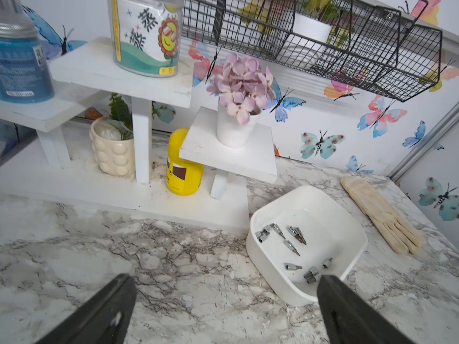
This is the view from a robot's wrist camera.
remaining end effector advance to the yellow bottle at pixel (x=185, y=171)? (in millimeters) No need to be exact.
About 263 millimetres.
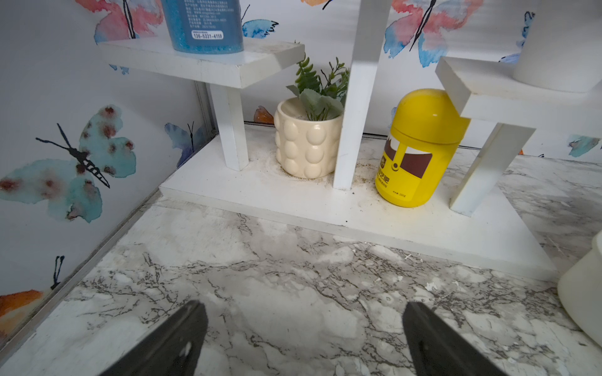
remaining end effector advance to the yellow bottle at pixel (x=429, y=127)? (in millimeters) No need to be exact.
About 149 millimetres.
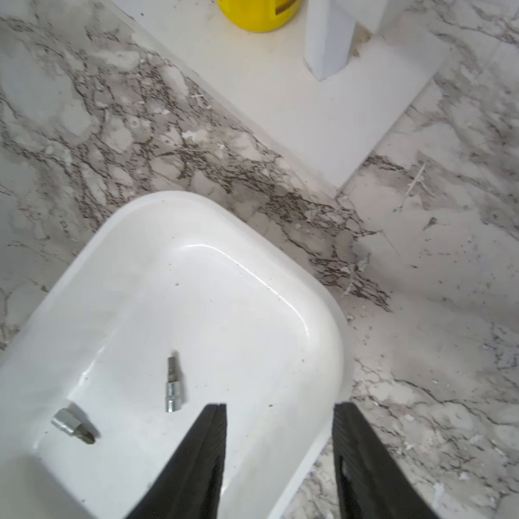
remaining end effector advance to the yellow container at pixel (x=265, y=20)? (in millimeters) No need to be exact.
About 215 millimetres.
